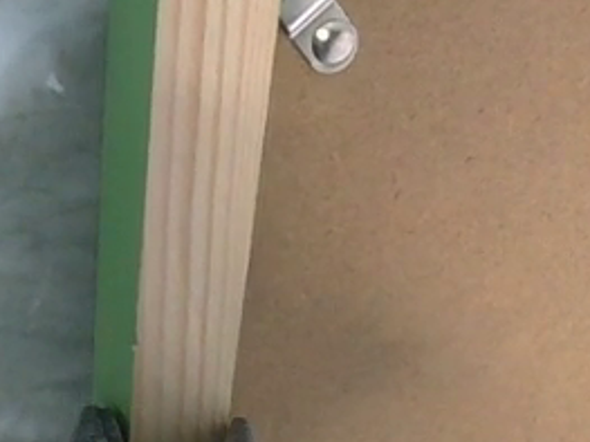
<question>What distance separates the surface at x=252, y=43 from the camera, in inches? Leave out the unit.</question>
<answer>4.7</answer>
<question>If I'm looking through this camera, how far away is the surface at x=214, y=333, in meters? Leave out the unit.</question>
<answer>0.133</answer>
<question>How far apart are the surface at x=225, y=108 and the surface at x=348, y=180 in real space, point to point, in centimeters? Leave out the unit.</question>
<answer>2.9</answer>
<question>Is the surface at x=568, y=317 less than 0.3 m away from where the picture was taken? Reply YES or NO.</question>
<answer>YES.</answer>
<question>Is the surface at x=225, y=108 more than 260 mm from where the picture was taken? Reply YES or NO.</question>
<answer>NO.</answer>
